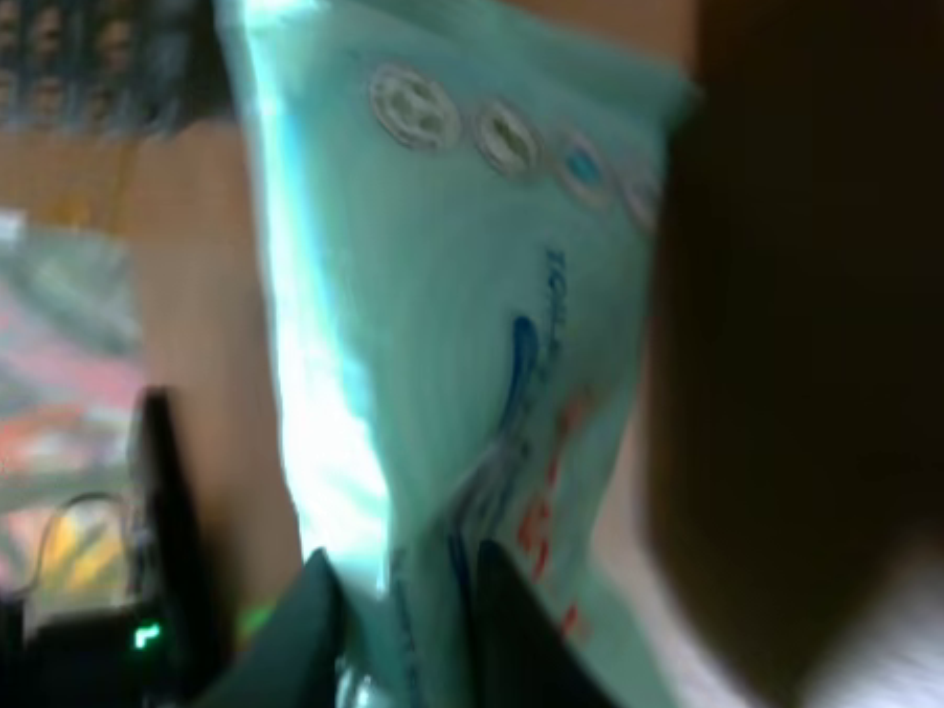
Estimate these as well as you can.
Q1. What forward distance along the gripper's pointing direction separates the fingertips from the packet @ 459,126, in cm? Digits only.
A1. 3

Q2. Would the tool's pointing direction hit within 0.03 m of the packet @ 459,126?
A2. No.

